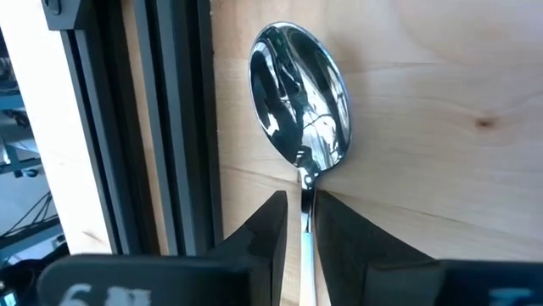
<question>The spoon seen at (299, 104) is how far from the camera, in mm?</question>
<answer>91 millimetres</answer>
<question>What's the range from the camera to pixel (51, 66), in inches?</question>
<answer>7.0 inches</answer>
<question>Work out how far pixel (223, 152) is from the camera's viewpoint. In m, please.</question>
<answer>0.124 metres</answer>
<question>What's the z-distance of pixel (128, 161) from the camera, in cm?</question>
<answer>14.5 centimetres</answer>
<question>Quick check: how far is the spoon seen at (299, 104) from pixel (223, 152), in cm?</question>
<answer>4.8 centimetres</answer>
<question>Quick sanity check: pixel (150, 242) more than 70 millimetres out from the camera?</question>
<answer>yes</answer>
